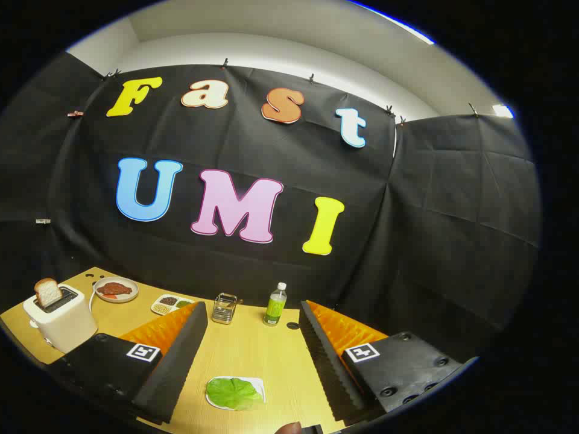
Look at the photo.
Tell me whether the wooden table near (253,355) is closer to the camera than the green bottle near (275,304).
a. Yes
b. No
a. Yes
